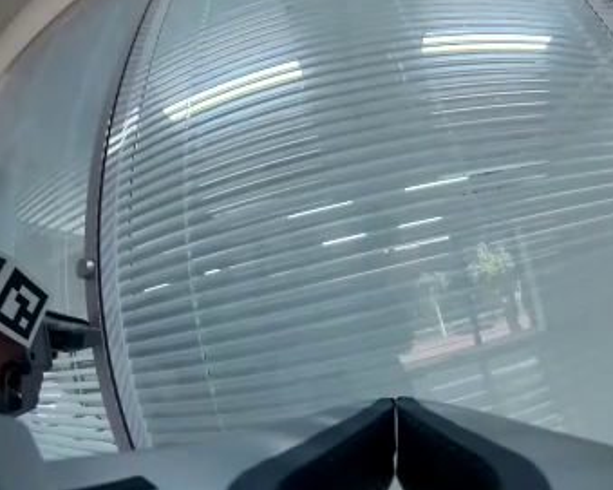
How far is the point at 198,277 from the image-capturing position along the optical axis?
1.203 feet

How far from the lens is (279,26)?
424 mm

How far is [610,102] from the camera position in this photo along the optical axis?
236mm

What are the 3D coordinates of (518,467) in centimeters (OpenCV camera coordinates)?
(4.8, 5.6, 4.1)

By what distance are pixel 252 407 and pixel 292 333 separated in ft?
0.36

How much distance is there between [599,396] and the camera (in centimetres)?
18.1

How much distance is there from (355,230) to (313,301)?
9.5 cm

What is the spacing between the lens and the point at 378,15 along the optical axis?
37.5cm

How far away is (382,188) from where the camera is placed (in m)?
0.31

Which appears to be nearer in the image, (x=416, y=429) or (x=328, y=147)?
(x=416, y=429)

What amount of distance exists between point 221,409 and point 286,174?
0.31 m

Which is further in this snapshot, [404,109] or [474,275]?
[404,109]

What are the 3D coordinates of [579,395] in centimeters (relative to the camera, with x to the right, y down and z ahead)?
(32.1, 18.6, 19.3)

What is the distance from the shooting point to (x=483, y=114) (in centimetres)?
29.4

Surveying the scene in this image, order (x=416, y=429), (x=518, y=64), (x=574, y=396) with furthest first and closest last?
1. (x=518, y=64)
2. (x=574, y=396)
3. (x=416, y=429)

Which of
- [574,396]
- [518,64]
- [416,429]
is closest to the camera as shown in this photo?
[416,429]

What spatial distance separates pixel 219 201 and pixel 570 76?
0.56 meters

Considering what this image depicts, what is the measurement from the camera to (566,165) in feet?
0.81

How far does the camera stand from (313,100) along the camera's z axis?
368mm

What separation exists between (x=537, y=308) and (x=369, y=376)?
21.6 centimetres

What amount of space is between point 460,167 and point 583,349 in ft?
0.93

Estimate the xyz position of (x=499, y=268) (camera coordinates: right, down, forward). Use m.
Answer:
(0.217, 0.024, 0.256)
